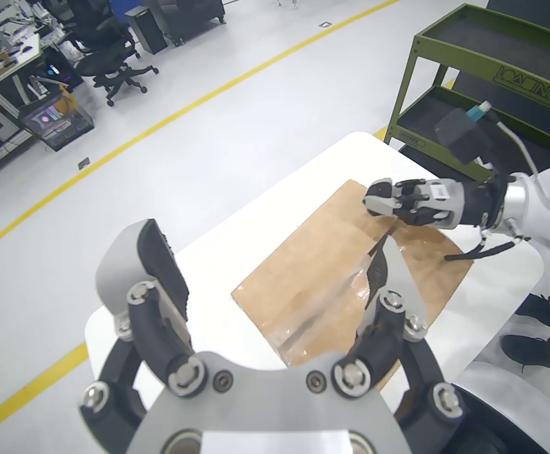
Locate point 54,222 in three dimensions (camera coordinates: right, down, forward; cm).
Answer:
(-172.0, -3.5, 158.8)

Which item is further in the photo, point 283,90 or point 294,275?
point 283,90

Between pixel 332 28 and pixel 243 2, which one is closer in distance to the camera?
pixel 332 28

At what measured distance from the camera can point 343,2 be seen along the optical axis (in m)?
2.638

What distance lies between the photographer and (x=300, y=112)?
1739 millimetres

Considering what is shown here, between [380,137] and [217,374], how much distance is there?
5.715ft

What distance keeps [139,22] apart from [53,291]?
314.9 centimetres

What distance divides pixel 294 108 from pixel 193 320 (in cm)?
176.7

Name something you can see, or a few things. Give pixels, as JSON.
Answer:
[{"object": "thin black cable", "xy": [482, 250]}]

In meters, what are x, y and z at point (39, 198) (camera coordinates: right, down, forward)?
(-2.051, -0.243, 1.748)

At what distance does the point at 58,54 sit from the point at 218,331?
4032 mm

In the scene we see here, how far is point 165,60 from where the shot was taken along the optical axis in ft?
8.393

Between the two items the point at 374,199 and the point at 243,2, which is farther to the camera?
the point at 243,2

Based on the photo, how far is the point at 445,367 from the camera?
397 mm

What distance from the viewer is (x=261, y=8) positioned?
2.863 m

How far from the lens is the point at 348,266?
0.345 m

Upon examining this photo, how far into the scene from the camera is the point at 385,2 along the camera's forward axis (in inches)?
99.04

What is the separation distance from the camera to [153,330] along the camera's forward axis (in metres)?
0.069
